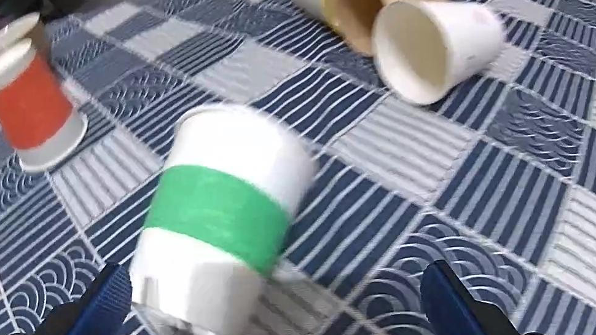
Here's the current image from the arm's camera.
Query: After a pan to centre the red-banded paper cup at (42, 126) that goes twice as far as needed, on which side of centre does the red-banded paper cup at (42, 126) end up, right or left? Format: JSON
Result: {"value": "right"}
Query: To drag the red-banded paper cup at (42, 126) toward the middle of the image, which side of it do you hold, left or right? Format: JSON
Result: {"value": "right"}
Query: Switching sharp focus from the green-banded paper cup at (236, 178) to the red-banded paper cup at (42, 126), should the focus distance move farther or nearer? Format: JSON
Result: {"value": "farther"}
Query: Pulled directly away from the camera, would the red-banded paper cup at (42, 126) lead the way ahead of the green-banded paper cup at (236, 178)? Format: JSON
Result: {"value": "yes"}
